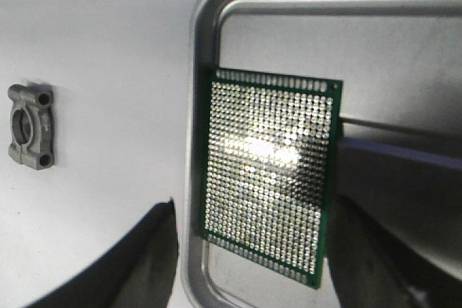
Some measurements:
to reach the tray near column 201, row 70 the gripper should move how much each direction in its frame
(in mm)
22 mm to the left, 34 mm up, 63 mm forward
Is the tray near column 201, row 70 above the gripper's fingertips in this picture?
yes
